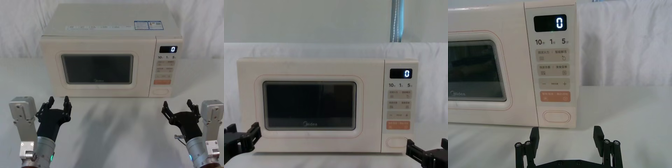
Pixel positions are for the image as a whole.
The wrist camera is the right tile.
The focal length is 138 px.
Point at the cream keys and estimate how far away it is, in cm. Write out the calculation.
Position in the image: (553, 67)
Opposite edges: (538, 69), (569, 69)
Size in the image = 569 - 538 = 31 px
Real size ≈ 5.7 cm
Depth = focal length × real size / size in the image = 138 × 5.7 / 31 = 25.4 cm
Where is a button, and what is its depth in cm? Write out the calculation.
Position in the image: (556, 117)
Opposite edges: (543, 116), (570, 117)
Size in the image = √((570 - 543)² + (117 - 116)²) = 27 px
Real size ≈ 5.7 cm
Depth = focal length × real size / size in the image = 138 × 5.7 / 27 = 29.1 cm
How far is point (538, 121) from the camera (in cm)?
29.5
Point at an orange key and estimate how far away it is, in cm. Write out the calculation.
Position in the image: (555, 96)
Opposite edges: (540, 96), (570, 96)
Size in the image = 570 - 540 = 30 px
Real size ≈ 5.9 cm
Depth = focal length × real size / size in the image = 138 × 5.9 / 30 = 27.1 cm
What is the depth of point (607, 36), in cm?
54.8
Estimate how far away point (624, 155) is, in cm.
24.2
